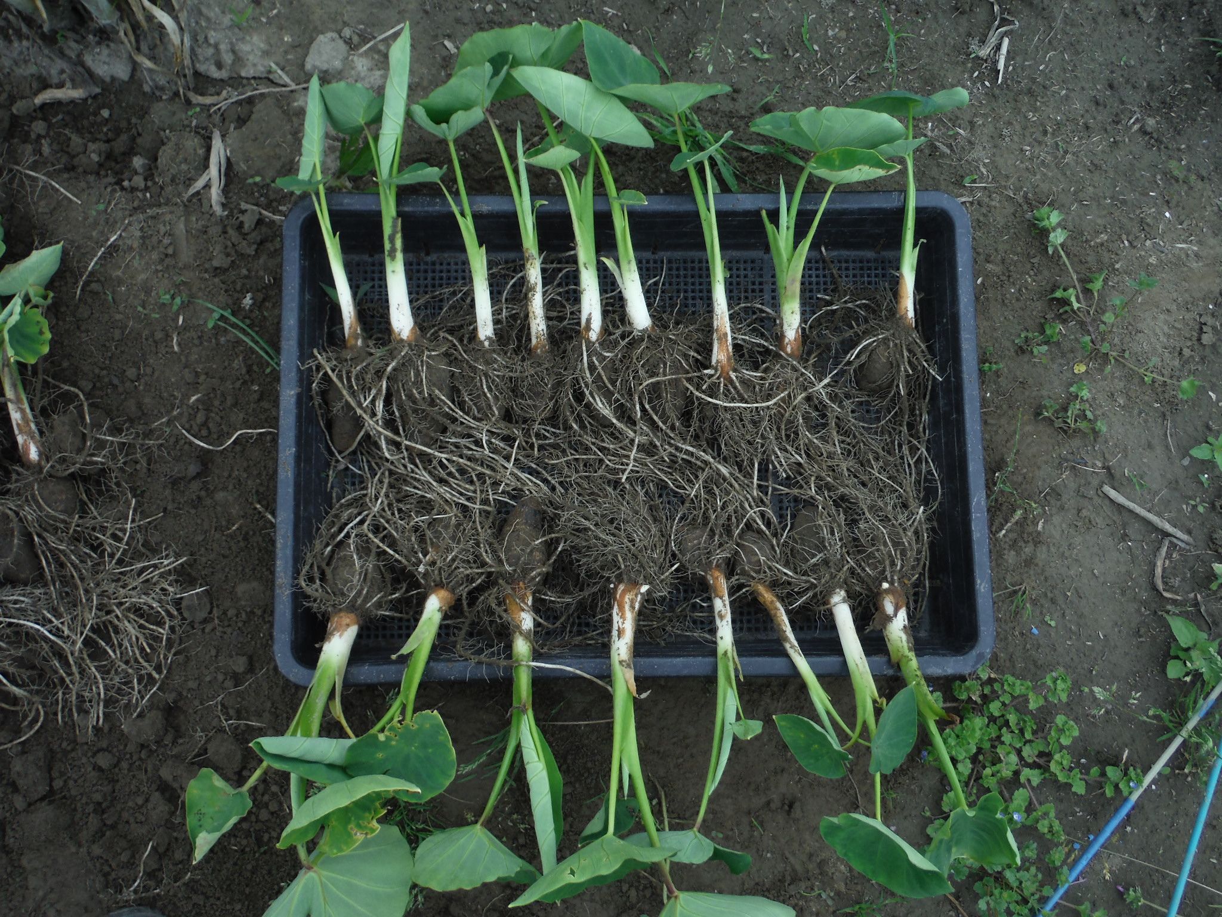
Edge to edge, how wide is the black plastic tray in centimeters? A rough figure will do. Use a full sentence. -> Side to side, the width of the black plastic tray is about 44 centimeters.
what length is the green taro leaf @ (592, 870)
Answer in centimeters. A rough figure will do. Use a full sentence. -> From one end to the other, the green taro leaf @ (592, 870) is roughly 12 centimeters.
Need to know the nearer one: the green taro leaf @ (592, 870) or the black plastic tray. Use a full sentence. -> When the green taro leaf @ (592, 870) and the black plastic tray are compared by distance to the camera, the closer is the green taro leaf.
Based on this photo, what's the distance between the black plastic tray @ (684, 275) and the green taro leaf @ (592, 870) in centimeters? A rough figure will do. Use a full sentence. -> A string stretched from the black plastic tray @ (684, 275) to the green taro leaf @ (592, 870) would measure 55 centimeters.
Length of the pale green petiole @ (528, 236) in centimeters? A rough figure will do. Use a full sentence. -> The actual length of the pale green petiole @ (528, 236) is close to 21 centimeters.
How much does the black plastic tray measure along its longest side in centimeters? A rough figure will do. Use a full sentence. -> The longest side of the black plastic tray is approximately 63 centimeters.
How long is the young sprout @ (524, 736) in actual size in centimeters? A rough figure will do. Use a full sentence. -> The physical length of the young sprout @ (524, 736) comes to roughly 30 centimeters.
